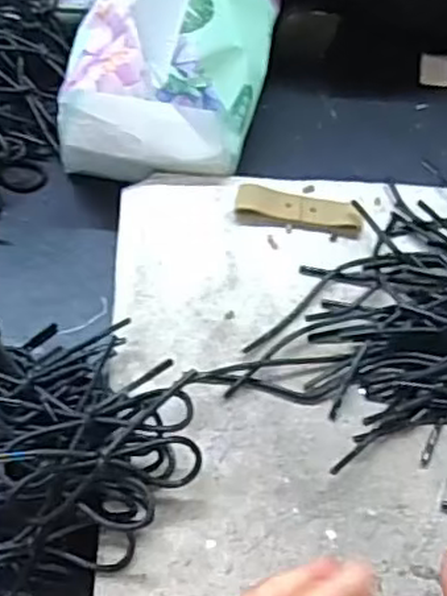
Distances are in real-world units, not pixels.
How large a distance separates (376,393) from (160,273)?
111 millimetres

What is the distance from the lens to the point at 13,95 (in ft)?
1.359

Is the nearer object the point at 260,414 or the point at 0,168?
the point at 260,414

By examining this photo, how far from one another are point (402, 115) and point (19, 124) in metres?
0.221

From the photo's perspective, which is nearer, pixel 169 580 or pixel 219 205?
pixel 169 580

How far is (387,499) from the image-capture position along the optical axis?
0.293 metres

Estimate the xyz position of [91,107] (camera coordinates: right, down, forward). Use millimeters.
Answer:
(-63, -91, 353)

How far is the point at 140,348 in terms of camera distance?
32.1cm

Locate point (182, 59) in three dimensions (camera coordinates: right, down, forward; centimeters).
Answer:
(-1.9, -10.9, 34.5)

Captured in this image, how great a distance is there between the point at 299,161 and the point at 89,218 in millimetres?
121

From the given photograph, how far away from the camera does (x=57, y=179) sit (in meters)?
0.407

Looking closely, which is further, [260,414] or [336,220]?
[336,220]

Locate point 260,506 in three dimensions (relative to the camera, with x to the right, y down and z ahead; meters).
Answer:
(0.014, 0.082, 0.289)

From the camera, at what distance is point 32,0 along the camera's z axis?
424 mm

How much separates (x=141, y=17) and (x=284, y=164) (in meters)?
0.120

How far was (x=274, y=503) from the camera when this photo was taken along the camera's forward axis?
29.0cm

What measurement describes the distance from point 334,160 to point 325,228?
0.257 ft

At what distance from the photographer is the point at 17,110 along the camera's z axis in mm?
413

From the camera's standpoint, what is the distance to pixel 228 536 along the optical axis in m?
0.282

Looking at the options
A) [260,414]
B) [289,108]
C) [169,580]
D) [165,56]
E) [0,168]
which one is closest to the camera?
[169,580]

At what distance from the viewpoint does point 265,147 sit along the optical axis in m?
0.420

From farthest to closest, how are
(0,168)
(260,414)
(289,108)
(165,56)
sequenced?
(289,108), (0,168), (165,56), (260,414)

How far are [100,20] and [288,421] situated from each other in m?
0.218
